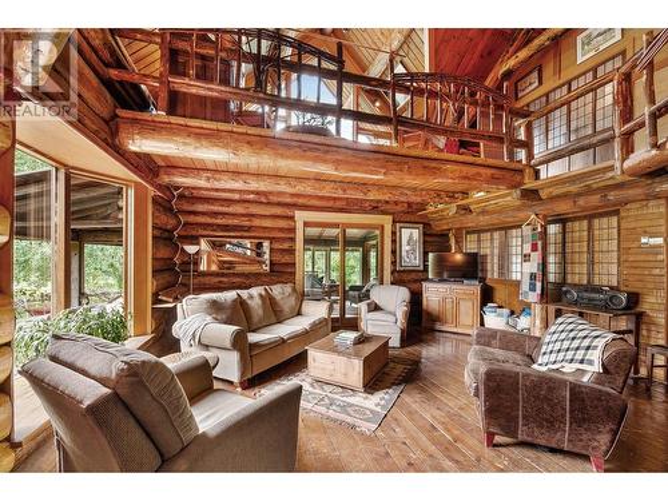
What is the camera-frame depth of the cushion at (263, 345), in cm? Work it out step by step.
Opposite edges: (248, 344), (283, 339)
Physical span across the view ≈ 40.5 cm
Span in the image = sqrt((283 - 248)^2 + (344 - 339)^2) = 35 px
Focal length ≈ 280 px
Distance = focal length * physical span / span in the image = 280 * 40.5 / 35 = 324.0 cm
